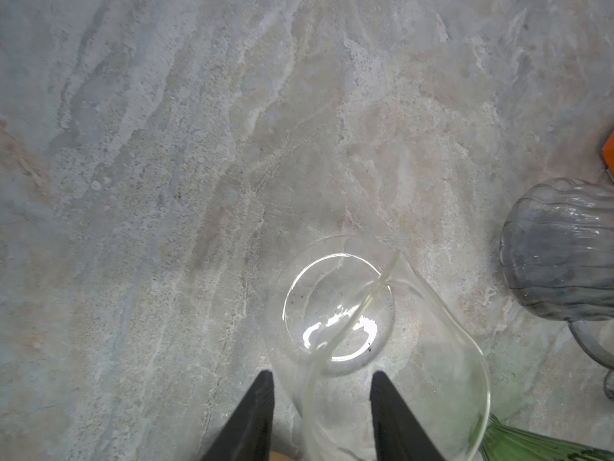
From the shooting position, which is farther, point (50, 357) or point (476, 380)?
point (476, 380)

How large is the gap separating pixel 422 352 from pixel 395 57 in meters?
0.227

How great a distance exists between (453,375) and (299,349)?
0.448 feet

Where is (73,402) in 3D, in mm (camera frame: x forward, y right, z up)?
(189, -161, -111)

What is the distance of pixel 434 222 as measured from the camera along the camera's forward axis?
209 millimetres

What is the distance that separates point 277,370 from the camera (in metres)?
0.200

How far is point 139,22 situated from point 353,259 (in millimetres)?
217

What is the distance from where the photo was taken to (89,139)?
7.34 inches

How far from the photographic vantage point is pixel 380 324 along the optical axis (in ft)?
0.674

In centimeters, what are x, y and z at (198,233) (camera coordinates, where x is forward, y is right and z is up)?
(19.3, -7.8, -0.2)

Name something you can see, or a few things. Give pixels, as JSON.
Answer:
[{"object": "clear glass dripper", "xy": [360, 319]}]

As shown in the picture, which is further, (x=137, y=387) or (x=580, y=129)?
(x=580, y=129)

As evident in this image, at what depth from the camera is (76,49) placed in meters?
0.185

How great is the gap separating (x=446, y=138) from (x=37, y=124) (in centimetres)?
29.3

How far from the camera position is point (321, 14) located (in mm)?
198

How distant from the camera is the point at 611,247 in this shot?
13.8 cm

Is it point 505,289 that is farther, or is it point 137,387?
point 505,289

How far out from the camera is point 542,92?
21.5 cm
